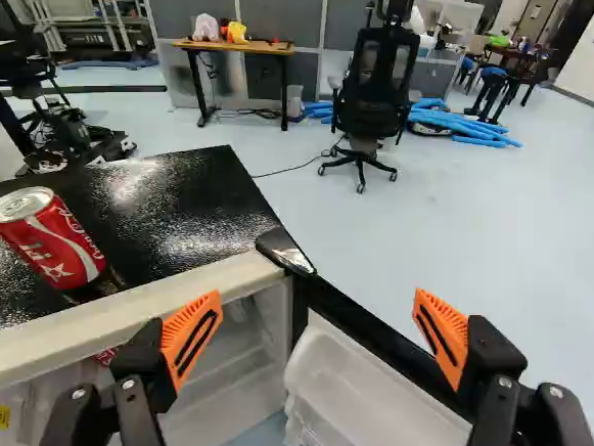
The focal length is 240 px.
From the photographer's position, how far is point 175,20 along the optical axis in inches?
101.44

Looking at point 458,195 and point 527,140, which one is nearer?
point 458,195

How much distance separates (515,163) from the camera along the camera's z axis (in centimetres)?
246.5

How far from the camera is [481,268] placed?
1.353 meters

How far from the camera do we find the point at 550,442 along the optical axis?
0.249 feet

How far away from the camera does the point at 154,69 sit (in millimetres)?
4348

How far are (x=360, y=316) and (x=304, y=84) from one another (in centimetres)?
323.8

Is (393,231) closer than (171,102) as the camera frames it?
Yes

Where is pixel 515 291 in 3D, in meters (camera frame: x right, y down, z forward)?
(1.211, 0.375, 1.234)

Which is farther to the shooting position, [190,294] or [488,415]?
[190,294]

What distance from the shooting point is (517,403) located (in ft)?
0.279

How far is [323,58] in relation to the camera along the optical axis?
286.9 cm

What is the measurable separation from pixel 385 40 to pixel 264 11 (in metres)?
1.799

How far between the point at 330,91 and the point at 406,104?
64.32 inches

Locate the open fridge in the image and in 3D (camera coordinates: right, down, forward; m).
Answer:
(183,212), at (-0.180, -0.016, 0.407)

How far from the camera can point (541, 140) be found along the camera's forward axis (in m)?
2.980

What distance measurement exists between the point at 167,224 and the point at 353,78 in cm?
170.1

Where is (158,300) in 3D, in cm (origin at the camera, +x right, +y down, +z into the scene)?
(-15.5, 8.8, 28.1)
